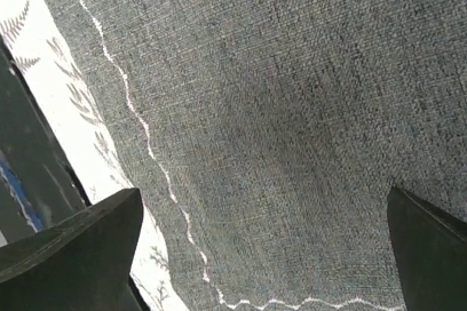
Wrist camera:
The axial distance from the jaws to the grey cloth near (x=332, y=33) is three centimetres.
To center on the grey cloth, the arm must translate right.
